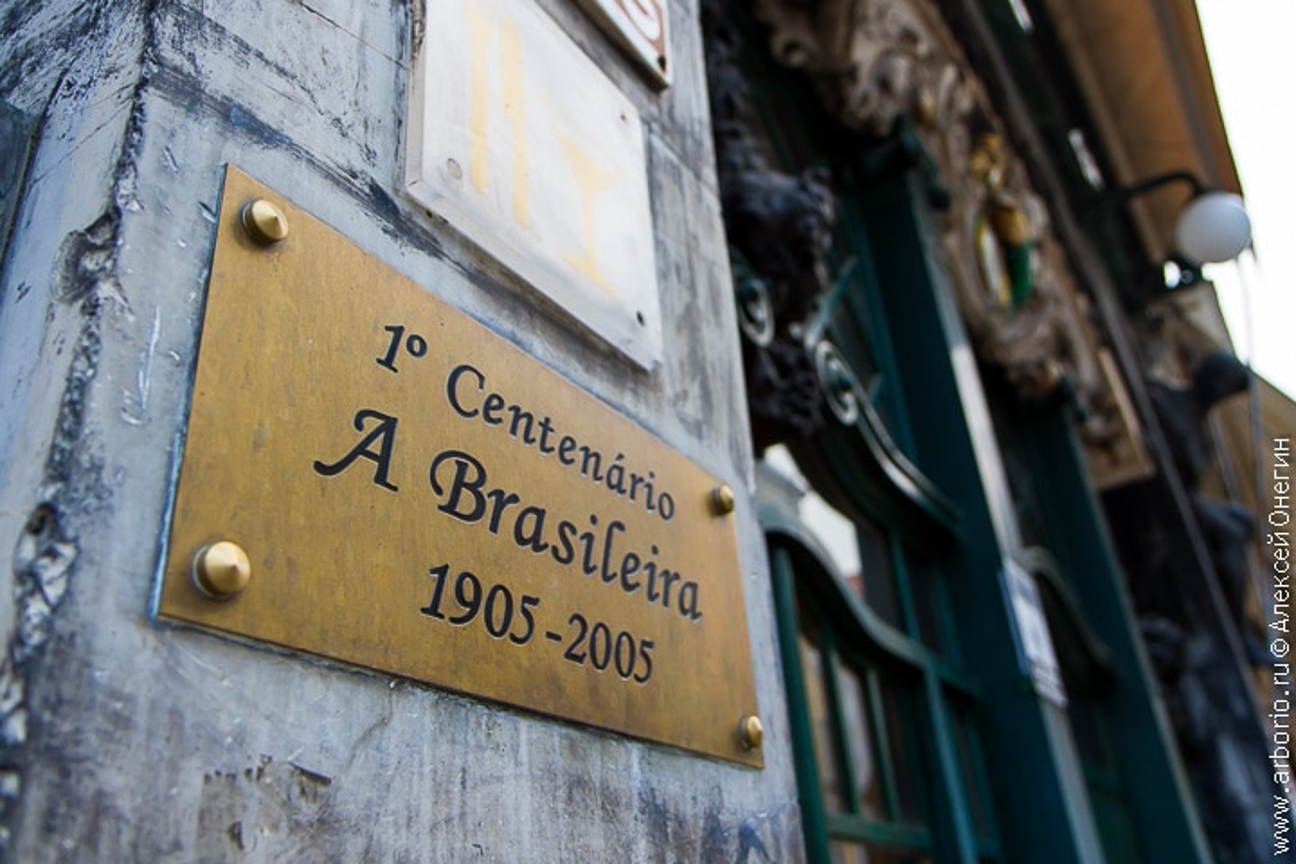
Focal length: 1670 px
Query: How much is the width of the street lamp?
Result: 0.21m
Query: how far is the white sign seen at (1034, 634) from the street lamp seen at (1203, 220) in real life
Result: 2.07m
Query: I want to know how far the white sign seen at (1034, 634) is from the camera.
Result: 3.19m
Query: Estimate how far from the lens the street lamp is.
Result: 4.79m
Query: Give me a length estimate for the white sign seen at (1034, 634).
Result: 0.29m
